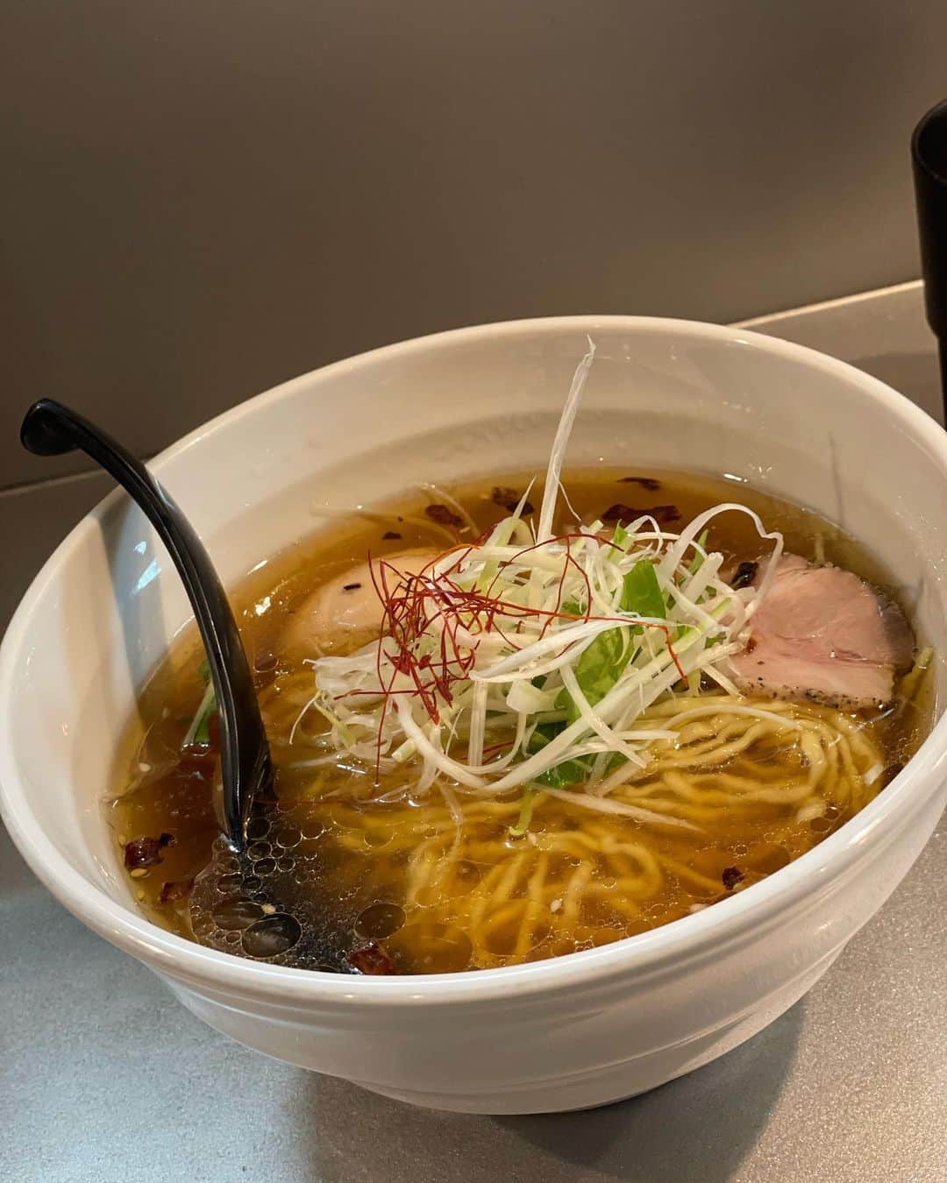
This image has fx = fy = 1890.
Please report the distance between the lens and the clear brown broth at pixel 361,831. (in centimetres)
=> About 38.5 centimetres from the camera.
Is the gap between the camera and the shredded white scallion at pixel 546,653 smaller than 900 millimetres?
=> Yes
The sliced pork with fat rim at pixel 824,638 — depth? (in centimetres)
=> It's 39.9 centimetres away.
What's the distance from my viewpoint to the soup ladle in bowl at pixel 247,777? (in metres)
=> Roughly 0.391 metres.
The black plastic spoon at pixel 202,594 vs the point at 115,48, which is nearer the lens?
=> It's the black plastic spoon at pixel 202,594.
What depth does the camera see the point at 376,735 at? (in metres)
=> Estimated at 0.397 metres.
